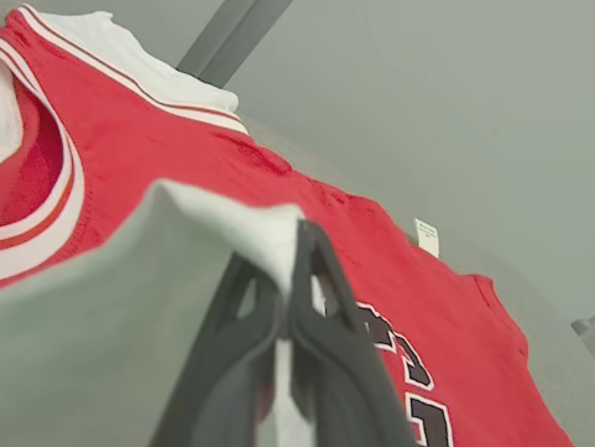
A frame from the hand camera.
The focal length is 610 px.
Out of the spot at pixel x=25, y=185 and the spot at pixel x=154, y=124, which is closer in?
the spot at pixel x=25, y=185
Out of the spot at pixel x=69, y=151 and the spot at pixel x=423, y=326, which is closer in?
the spot at pixel x=69, y=151
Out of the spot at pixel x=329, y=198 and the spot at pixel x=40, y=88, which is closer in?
the spot at pixel x=40, y=88
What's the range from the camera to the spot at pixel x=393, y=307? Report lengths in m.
0.356m
